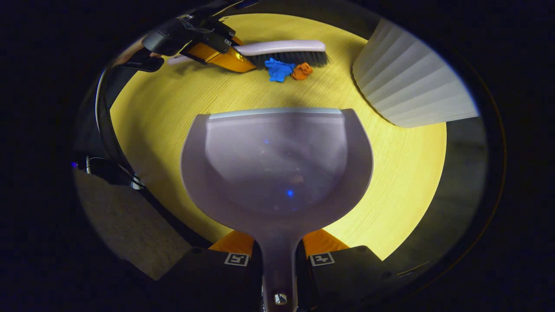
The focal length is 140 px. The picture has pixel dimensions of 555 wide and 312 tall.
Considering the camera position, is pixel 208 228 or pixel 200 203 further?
pixel 208 228

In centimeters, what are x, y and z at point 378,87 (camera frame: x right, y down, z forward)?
(13.9, -11.2, 12.8)

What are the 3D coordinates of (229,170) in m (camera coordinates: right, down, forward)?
(-0.060, 0.016, 0.161)

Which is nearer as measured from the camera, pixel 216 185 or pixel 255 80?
pixel 216 185

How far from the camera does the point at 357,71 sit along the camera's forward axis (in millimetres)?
155

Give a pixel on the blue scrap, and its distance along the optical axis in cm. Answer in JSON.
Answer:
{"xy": [278, 69], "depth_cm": 17.1}

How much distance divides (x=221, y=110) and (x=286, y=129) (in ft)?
0.348

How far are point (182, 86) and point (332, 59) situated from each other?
0.305 metres

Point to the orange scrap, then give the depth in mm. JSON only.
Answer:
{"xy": [301, 71], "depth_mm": 173}

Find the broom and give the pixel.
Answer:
(282,47)

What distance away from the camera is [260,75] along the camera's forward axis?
0.617ft

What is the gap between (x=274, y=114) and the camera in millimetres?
166

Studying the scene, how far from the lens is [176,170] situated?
182 mm

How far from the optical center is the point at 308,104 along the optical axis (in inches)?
7.17

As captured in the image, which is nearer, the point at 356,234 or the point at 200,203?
the point at 200,203

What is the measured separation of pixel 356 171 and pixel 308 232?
0.088 meters

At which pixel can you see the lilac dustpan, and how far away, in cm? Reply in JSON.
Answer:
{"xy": [277, 164], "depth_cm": 16.1}

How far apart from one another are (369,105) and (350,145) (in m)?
0.106

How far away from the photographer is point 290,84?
0.606ft

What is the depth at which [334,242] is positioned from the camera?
8.3 centimetres

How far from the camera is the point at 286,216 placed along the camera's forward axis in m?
0.135
